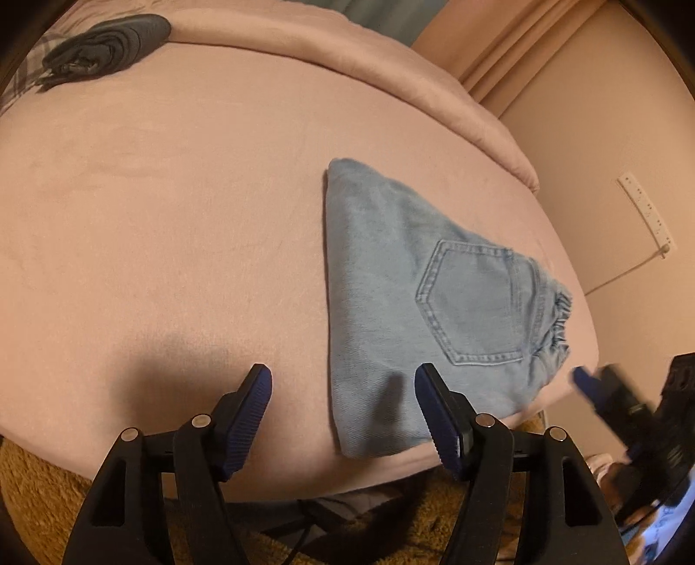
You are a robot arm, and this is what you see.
Hey, which is nearer the camera, the point at x=228, y=175 or the point at x=507, y=160?
The point at x=228, y=175.

Find the distance between the point at x=468, y=126 and the camera.
60.0 centimetres.

How far off is the point at x=564, y=187 from whoever took this picture?
91.7 centimetres.

Could you tell me how far apart the point at x=507, y=160 and the point at x=468, y=126 really are?
21.0 centimetres.

Find the real distance, not the image one, between the point at x=269, y=300 and the point at x=307, y=403.
6.4 centimetres.

Could you estimate how far the point at x=269, y=300 is from the camera?
15.5 centimetres.

What's the spatial distance between the point at x=564, y=187 and the point at x=339, y=358?
145.6 centimetres.

